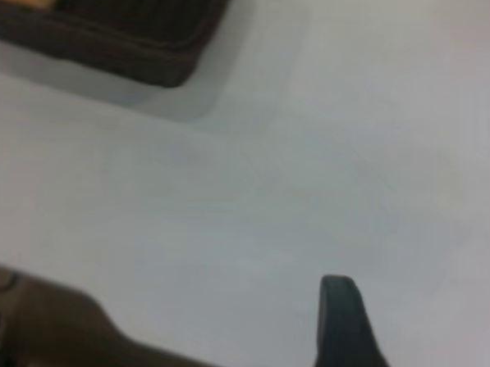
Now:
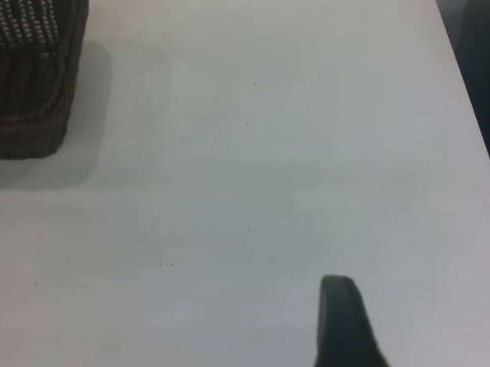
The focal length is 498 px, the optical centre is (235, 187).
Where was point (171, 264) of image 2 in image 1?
[262, 221]
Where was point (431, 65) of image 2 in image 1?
out of view
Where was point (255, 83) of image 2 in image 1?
[394, 63]
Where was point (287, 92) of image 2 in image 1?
[425, 81]
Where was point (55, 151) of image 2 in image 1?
[181, 84]
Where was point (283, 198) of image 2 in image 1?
[390, 189]
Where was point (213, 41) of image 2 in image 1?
[362, 10]
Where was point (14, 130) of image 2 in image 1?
[154, 55]
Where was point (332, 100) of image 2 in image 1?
[472, 101]
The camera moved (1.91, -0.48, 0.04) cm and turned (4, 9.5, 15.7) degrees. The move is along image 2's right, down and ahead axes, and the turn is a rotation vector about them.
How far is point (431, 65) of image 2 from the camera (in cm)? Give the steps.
Match in image 1: out of view, so can't triangulate
Depth ≈ 59.4 cm
